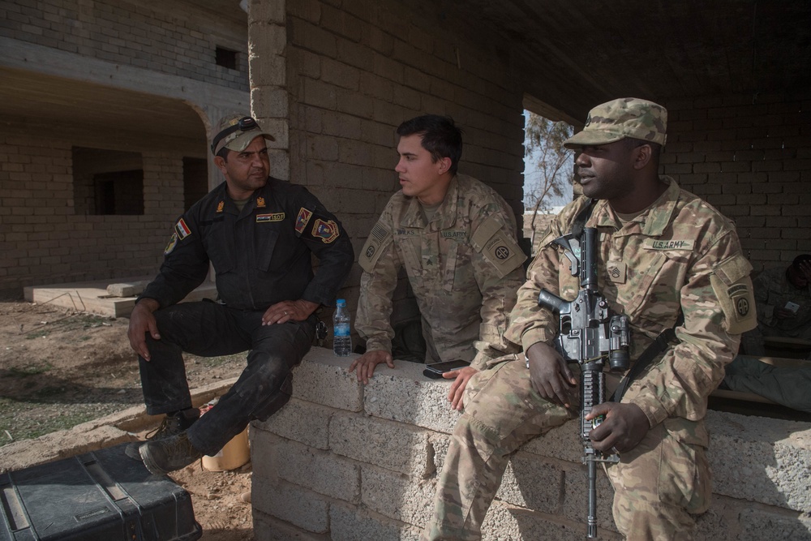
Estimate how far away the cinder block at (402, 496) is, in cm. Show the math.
Edge pixels: (361, 487), (433, 506)
Real size parallel to the image plane ≈ 33.5 cm
Size in the image = sqrt((433 - 361)^2 + (506 - 487)^2) = 74 px
Focal length ≈ 600 px
Depth = focal length * real size / size in the image = 600 * 33.5 / 74 = 271.6 cm
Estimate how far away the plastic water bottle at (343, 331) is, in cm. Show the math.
Edge pixels: (342, 298), (342, 356)
Real size parallel to the image plane ≈ 30.7 cm
Size in the image = 356 - 298 = 58 px
Depth = focal length * real size / size in the image = 600 * 30.7 / 58 = 317.6 cm
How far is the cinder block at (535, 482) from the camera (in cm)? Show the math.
Edge pixels: (504, 474), (565, 492)
Real size parallel to the image plane ≈ 25.1 cm
Size in the image = sqrt((565 - 504)^2 + (492 - 474)^2) = 64 px
Depth = focal length * real size / size in the image = 600 * 25.1 / 64 = 235.3 cm
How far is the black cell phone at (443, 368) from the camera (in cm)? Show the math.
Edge pixels: (423, 373), (470, 364)
Real size parallel to the image plane ≈ 21.5 cm
Size in the image = sqrt((470 - 423)^2 + (373 - 364)^2) = 48 px
Depth = focal length * real size / size in the image = 600 * 21.5 / 48 = 268.8 cm
